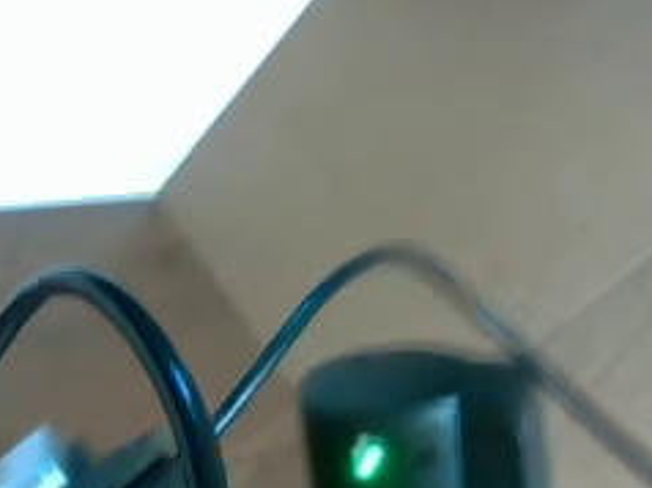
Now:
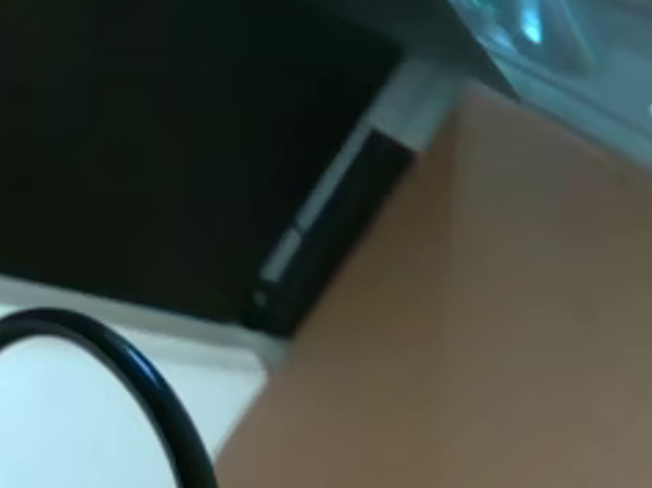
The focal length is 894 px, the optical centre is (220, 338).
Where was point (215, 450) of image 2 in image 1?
[277, 39]
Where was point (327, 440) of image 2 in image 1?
[415, 36]
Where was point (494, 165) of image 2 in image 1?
out of view
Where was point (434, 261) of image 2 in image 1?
out of view
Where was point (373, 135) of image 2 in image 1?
out of view
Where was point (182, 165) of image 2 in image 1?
out of view
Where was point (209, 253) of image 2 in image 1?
out of view
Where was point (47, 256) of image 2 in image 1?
out of view
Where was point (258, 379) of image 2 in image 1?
out of view
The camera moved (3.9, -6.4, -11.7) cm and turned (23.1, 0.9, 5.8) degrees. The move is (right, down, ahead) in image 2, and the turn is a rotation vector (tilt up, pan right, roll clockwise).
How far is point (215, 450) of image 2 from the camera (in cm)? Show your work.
Same point in image 1: (277, 39)
Lens distortion: small
Corrected for the turn = (277, 39) rotated by (-23.1, -0.9, -5.8) degrees = (249, 406)
Shift in y = 406 - 450 = -44 px
Pixels from centre = 406 - 338 = 68 px
Depth = (focal length * move down - pixels from centre * move ahead) / shift = (894 * (-6.4) - 68 * (-11.7)) / (-44) = (-5721.6 - (-795.6)) / (-44) = -4926 / (-44) = 112.0 cm
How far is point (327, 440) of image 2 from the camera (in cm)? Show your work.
Same point in image 1: (415, 36)
Lens distortion: small
Corrected for the turn = (415, 36) rotated by (-23.1, -0.9, -5.8) degrees = (378, 391)
Shift in x = 378 - 327 = 51 px
Pixels from centre = 378 - 220 = 158 px
Depth = (focal length * move right - pixels from centre * move ahead) / shift = (894 * 3.9 - 158 * (-11.7)) / 51 = (3486.6 - (-1848.6)) / 51 = 5335.2 / 51 = 104.6 cm
